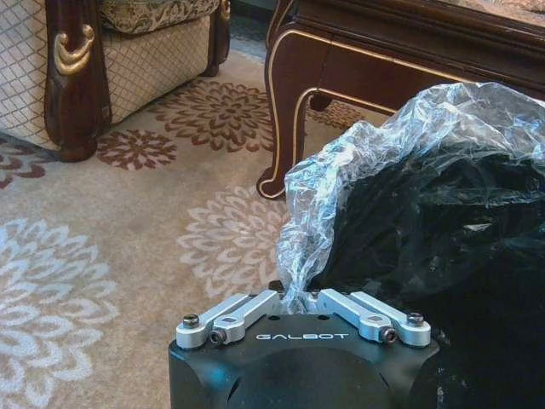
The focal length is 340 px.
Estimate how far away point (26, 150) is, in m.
0.88
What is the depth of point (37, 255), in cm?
64.8
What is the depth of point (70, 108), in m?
0.77
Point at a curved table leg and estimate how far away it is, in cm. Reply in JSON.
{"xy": [295, 59], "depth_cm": 68.8}
